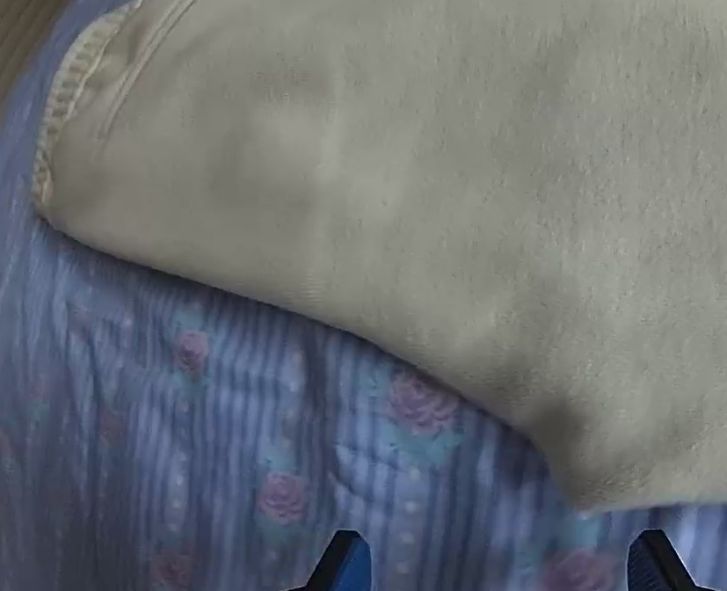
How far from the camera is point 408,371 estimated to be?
0.484 ft

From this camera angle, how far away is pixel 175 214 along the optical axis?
0.195 metres

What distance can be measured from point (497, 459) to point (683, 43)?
12.8 cm

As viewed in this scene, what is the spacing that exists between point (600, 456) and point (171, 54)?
0.232 m

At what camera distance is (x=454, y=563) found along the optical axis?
0.129 m

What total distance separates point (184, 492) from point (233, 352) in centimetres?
5.7

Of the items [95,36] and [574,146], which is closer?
[574,146]

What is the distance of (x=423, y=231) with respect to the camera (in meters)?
0.141

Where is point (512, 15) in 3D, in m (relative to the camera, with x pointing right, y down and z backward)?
(0.040, -0.090, -0.150)

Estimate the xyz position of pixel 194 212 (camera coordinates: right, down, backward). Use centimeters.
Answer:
(-6.2, -3.1, -18.9)

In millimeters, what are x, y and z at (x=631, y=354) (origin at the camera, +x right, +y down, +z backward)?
(57, 12, -105)

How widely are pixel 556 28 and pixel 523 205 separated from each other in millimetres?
62

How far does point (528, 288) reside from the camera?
0.122 meters

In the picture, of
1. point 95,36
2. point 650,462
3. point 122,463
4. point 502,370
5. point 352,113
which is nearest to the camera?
point 650,462

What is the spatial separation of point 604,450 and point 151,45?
0.258 metres

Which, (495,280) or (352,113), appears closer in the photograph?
(495,280)

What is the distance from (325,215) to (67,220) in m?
0.170

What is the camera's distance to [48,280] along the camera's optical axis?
11.55 inches

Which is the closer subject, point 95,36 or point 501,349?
point 501,349

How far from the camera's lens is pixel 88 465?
22.8 cm

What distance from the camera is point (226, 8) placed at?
21.5cm

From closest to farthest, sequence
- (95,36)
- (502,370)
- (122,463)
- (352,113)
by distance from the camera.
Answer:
(502,370), (352,113), (122,463), (95,36)

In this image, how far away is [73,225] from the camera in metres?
0.245
